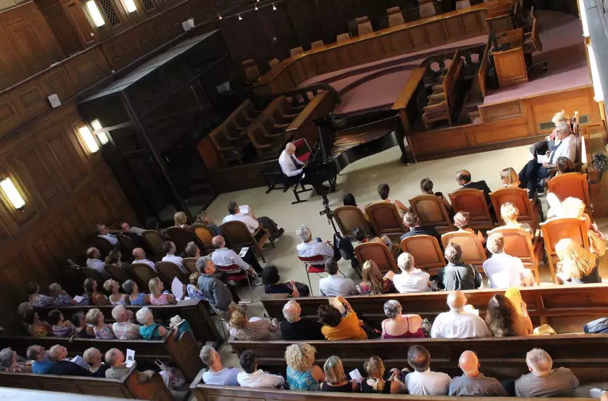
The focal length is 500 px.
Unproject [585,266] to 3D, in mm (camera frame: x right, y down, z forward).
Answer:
(2262, 528, 4020)

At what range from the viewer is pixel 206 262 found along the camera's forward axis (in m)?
5.81

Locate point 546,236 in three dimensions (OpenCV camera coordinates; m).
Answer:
(2.24, 0.33, 4.63)

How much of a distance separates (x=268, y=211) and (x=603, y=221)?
5330 mm

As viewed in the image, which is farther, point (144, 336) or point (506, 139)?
point (506, 139)

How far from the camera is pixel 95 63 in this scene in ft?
32.6

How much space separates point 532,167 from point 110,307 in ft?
18.2

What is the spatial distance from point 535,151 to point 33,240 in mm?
7768

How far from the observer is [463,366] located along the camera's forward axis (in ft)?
10.5

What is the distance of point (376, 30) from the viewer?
1417 centimetres

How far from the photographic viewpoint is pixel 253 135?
1036 centimetres

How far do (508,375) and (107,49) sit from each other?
959 cm

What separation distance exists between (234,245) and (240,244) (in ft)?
0.41

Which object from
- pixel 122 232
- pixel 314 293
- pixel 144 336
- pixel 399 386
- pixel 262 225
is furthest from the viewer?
pixel 122 232

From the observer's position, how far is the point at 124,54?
10.7m

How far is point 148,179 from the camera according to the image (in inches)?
397

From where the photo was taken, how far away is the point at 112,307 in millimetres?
6391

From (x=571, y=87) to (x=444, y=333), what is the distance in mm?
5115

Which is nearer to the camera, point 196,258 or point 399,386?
point 399,386

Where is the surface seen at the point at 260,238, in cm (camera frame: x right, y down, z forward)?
(-67, 58, 770)

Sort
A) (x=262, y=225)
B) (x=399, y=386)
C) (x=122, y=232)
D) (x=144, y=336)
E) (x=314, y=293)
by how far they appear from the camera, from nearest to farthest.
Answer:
(x=399, y=386), (x=144, y=336), (x=314, y=293), (x=262, y=225), (x=122, y=232)

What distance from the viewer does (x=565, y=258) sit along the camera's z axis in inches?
159
